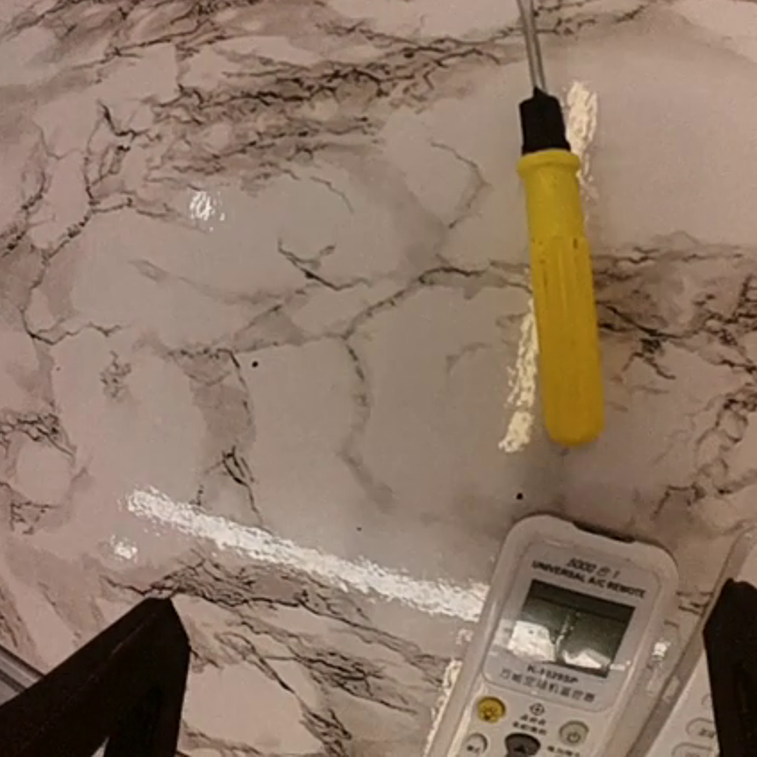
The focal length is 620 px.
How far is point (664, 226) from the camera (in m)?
0.174
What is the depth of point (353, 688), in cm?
18.1
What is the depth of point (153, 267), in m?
0.208
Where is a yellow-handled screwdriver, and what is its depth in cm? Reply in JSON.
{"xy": [550, 167], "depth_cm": 16.6}
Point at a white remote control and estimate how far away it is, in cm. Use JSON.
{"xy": [553, 668], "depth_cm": 15.0}
